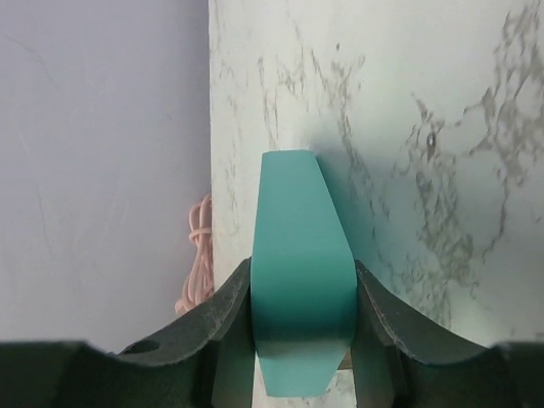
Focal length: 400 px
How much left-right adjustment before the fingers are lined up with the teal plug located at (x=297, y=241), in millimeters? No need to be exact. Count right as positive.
-2

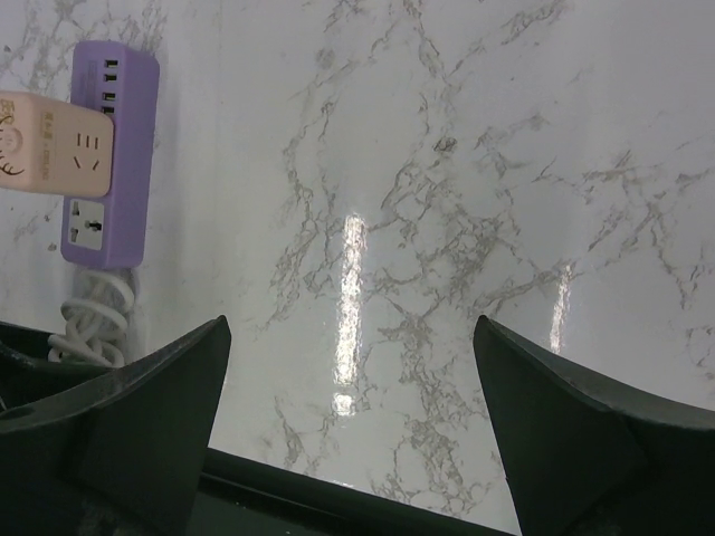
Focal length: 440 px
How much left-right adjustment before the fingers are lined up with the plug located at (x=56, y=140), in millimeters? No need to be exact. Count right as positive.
-175

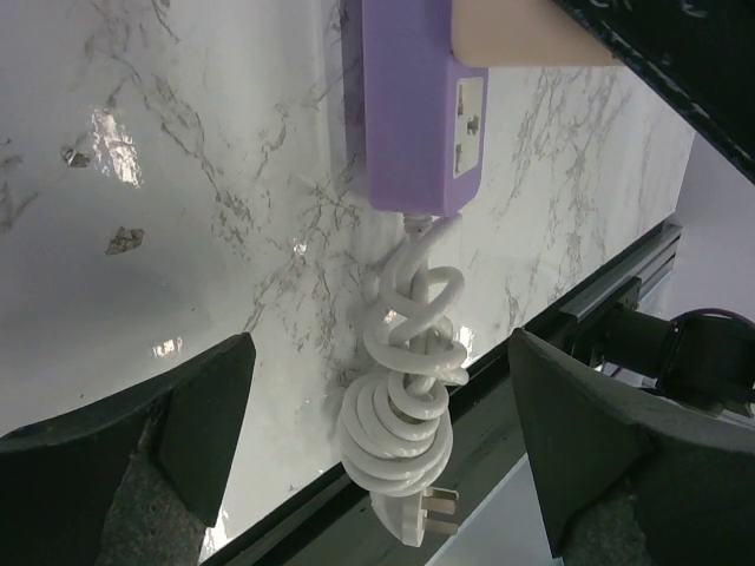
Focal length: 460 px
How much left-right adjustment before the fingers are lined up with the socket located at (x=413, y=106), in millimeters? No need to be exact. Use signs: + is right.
+11

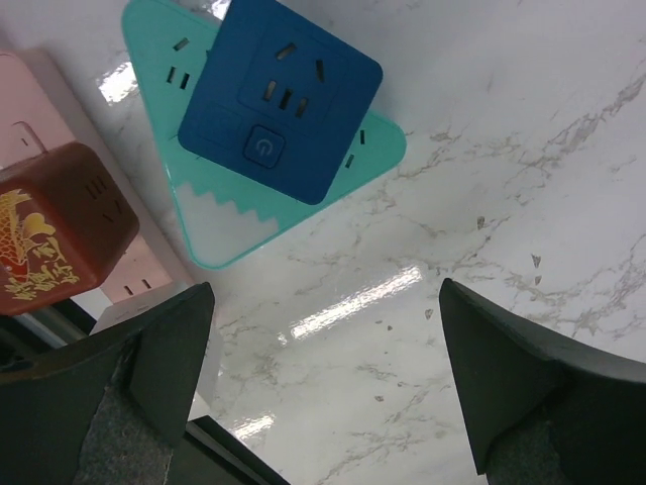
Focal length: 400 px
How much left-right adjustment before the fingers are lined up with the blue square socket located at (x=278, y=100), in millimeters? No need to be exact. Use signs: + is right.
-16

